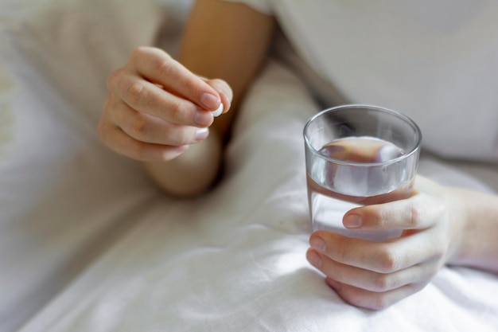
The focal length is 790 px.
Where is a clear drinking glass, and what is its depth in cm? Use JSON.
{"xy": [359, 162], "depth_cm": 53.8}
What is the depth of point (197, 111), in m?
0.500
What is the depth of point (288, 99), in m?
0.659
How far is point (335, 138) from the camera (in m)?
0.533
